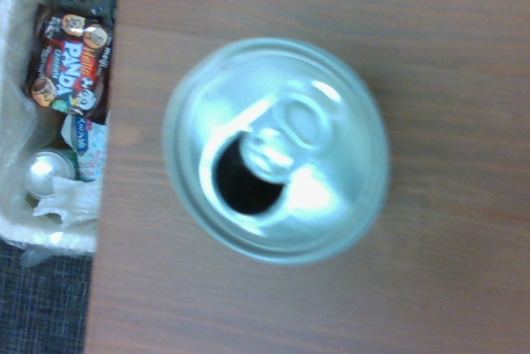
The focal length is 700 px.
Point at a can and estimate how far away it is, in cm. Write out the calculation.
Location: (48, 164)
Edge pixels: (26, 182), (72, 159)
Size in the image = √((72 − 26)² + (182 − 159)²) = 51 px
Real size ≈ 5.5 cm
Depth = focal length × real size ÷ size in the image = 700 × 5.5 ÷ 51 = 75.5 cm
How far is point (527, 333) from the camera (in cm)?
30.6
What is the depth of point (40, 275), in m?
1.13
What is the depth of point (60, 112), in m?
0.83
